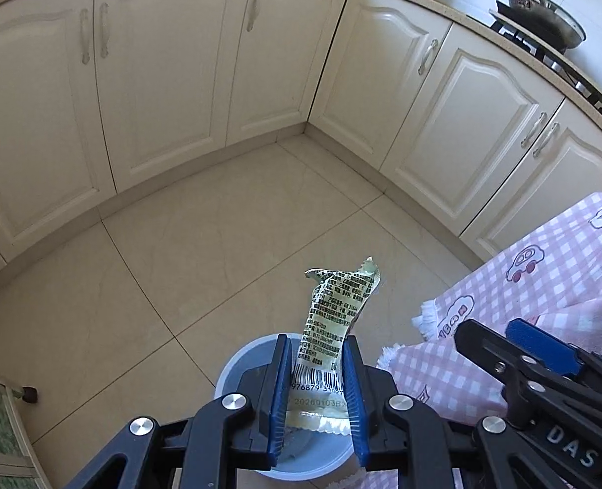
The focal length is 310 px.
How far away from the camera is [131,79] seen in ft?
1.991

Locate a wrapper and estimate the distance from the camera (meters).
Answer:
(332, 328), 0.122 meters

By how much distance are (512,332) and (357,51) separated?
44.45 inches

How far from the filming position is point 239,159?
45.42 inches

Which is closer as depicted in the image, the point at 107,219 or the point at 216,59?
the point at 216,59

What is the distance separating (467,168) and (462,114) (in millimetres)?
187

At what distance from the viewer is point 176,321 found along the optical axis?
0.723 metres

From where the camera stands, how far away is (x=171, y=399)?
60.0 centimetres

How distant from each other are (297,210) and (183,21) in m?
0.718

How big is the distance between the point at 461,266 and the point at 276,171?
2.663 feet

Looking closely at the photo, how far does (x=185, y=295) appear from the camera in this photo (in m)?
0.771

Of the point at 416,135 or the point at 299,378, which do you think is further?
the point at 416,135

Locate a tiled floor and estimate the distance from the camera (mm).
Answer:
(215, 243), 896 mm

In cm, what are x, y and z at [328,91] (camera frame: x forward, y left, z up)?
(116.2, -10.5, 63.9)

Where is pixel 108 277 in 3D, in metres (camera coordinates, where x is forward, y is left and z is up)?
(0.740, 0.545, -0.082)

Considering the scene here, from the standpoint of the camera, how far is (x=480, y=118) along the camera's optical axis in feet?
2.589

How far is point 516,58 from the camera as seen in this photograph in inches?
23.59

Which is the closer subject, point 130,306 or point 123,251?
point 130,306

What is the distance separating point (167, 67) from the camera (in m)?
0.661
